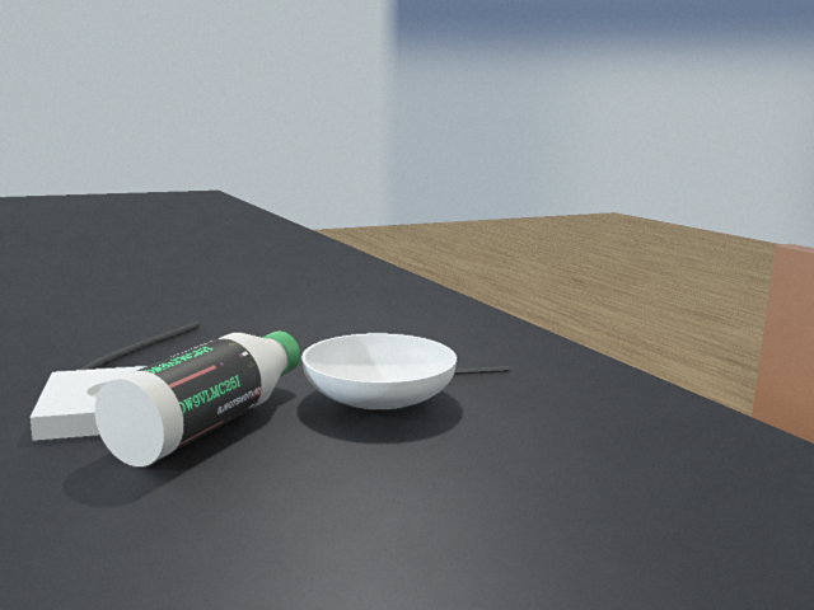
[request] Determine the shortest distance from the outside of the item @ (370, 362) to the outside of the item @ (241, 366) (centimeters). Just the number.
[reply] 0.6
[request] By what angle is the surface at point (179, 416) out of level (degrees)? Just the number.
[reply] 81
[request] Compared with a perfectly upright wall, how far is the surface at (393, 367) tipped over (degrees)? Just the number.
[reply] 57
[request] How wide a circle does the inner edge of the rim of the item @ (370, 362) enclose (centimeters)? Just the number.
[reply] 10.0
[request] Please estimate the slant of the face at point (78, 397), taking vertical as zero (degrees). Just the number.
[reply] 90
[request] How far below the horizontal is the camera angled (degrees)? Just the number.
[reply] 15
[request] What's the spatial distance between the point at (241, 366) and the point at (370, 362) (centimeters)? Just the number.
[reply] 12.2
